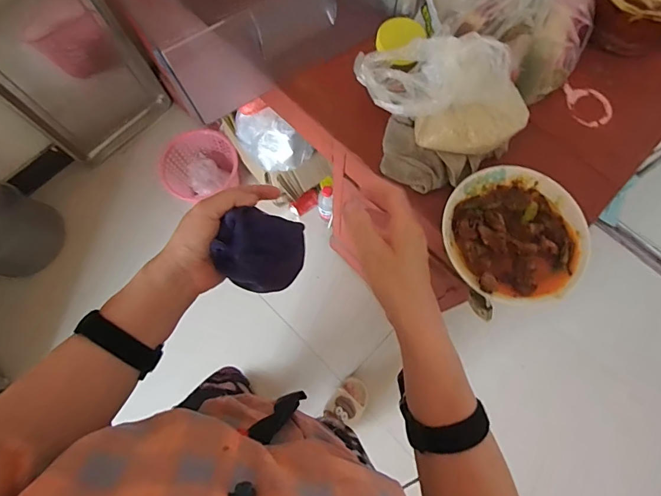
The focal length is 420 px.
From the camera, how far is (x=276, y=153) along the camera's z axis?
1.111m

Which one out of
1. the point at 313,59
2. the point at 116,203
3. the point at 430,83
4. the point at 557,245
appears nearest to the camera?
the point at 430,83

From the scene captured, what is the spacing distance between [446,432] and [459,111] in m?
0.410

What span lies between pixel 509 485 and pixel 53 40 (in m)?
2.050

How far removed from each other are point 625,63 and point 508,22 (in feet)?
0.991

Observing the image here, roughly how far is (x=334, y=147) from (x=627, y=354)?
169.3 centimetres

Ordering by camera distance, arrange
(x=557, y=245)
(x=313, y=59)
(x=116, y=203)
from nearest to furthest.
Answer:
1. (x=557, y=245)
2. (x=313, y=59)
3. (x=116, y=203)

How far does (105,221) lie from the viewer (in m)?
1.709

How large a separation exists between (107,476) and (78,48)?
1961 mm

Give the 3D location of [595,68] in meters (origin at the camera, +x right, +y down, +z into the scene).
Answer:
(0.472, -0.321, 0.729)

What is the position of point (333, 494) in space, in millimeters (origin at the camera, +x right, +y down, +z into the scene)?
(2, 166, 299)

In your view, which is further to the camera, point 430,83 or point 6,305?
point 6,305

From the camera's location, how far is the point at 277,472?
0.318 m

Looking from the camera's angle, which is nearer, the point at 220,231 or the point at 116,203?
the point at 220,231

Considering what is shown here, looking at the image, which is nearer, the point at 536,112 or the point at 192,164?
the point at 536,112

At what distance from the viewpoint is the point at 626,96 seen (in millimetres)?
711

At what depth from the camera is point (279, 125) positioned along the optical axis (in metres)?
1.067

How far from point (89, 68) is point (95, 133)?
0.428 meters

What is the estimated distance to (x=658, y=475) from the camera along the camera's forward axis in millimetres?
1575

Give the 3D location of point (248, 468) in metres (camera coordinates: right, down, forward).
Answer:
(-0.060, 0.161, 0.325)

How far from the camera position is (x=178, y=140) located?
1.339m

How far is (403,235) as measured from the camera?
1.238 feet

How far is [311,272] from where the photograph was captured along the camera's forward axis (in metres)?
1.451
